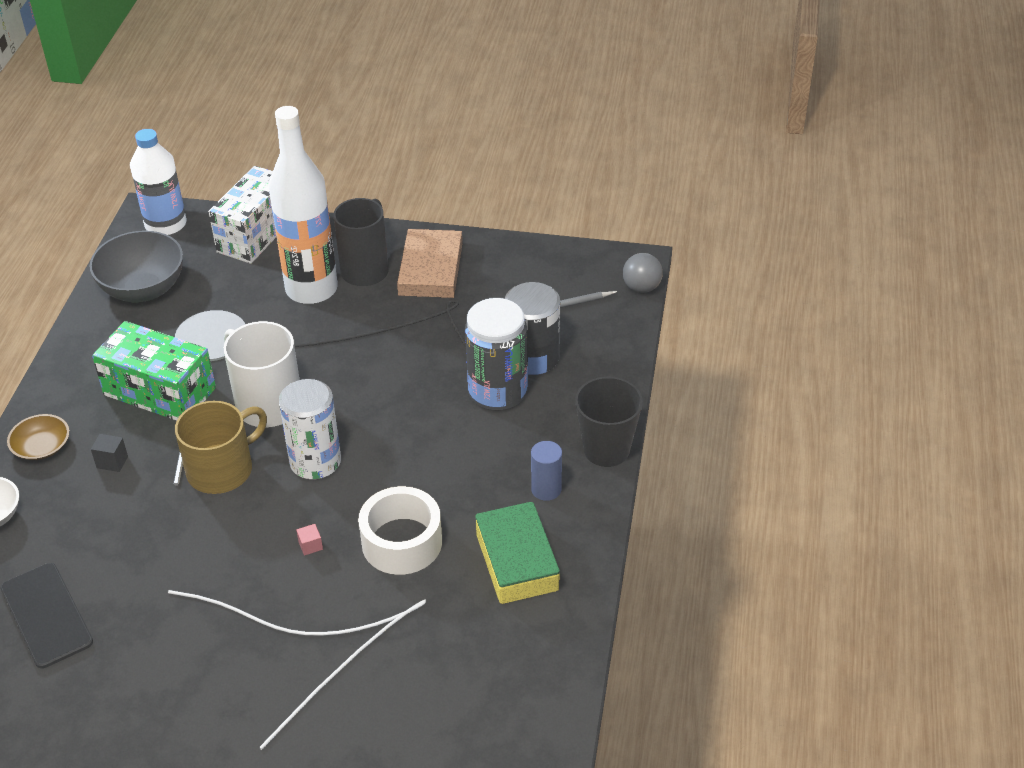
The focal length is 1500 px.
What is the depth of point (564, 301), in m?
2.13
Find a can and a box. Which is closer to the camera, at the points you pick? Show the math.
Can: at (310, 428), depth ≈ 184.3 cm
Box: at (244, 217), depth ≈ 216.5 cm
Compare the depths: 184.3 < 216.5
Answer: can
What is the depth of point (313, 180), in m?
2.02
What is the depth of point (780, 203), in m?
3.40
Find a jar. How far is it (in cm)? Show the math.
Position in the image: (496, 354)
Opposite edges: (496, 298), (496, 409)
Apparent size = 409 − 298 = 111 px
True size ≈ 14.9 cm
Distance = focal length × true size / apparent size = 1500 × 14.9 / 111 = 201.4 cm
